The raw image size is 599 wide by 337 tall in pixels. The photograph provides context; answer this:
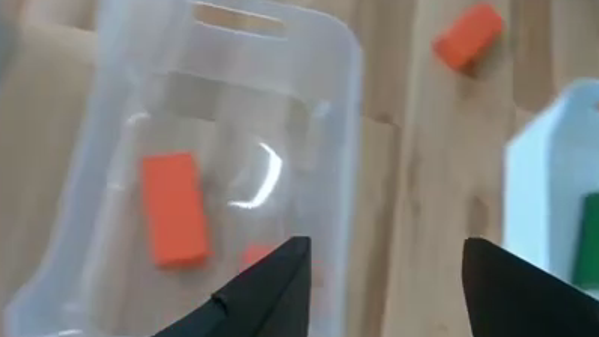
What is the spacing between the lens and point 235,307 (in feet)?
0.237

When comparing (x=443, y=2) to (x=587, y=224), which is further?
(x=443, y=2)

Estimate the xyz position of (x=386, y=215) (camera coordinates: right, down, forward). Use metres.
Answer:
(0.060, 0.033, 0.333)

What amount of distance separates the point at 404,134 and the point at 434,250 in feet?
0.286

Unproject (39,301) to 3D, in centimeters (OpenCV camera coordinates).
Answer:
(-14.2, 7.4, 28.3)

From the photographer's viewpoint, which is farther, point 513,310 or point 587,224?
point 587,224

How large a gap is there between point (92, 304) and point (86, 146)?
0.312 feet

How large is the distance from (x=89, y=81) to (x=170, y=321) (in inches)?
6.29

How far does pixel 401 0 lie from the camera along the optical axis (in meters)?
0.393

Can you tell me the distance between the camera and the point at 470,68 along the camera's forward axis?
385 mm

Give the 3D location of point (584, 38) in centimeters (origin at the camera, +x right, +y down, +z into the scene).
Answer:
(25.9, -11.9, 41.8)

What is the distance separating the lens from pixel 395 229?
33.1cm

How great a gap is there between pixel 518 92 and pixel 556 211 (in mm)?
102

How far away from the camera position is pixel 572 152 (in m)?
0.373

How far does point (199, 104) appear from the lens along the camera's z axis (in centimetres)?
33.4

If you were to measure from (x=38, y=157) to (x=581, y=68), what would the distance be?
0.423 meters

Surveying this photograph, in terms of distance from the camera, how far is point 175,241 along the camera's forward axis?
273 millimetres

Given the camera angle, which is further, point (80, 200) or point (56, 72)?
point (56, 72)

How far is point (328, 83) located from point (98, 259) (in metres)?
0.190

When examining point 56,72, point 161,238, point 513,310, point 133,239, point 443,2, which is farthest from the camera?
point 443,2

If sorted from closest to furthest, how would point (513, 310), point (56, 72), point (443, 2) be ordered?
1. point (513, 310)
2. point (56, 72)
3. point (443, 2)

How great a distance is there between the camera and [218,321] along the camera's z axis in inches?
2.68

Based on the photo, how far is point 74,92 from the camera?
32.3 cm
